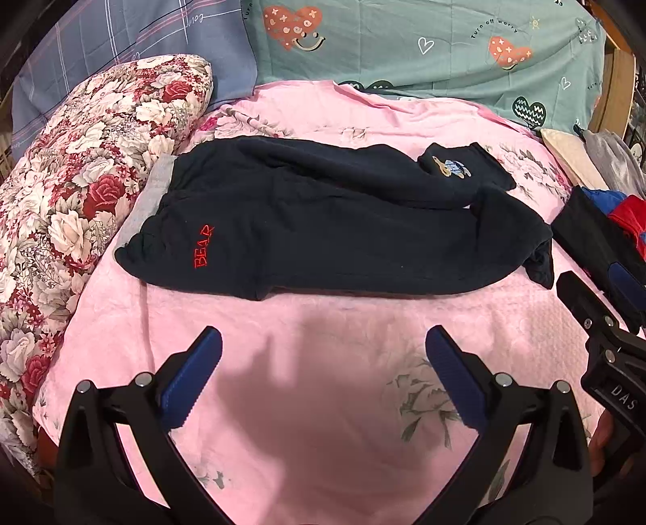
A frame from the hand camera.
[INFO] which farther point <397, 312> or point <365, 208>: point <365, 208>
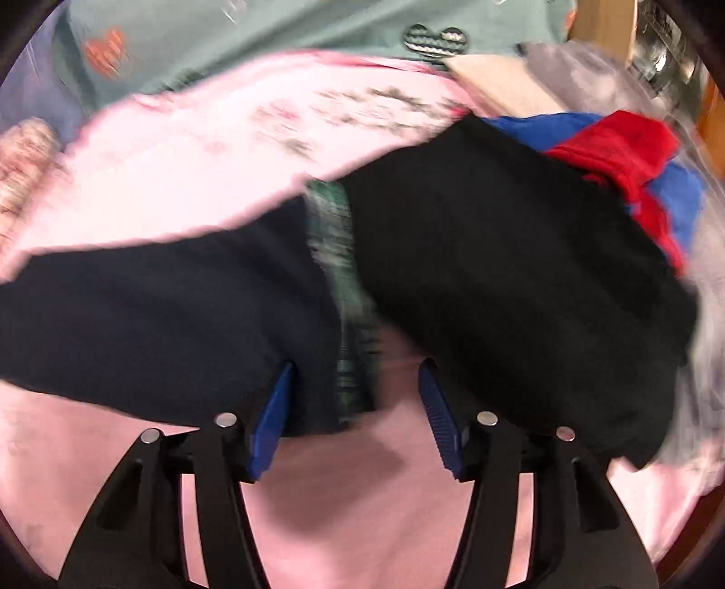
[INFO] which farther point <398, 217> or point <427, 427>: point <398, 217>
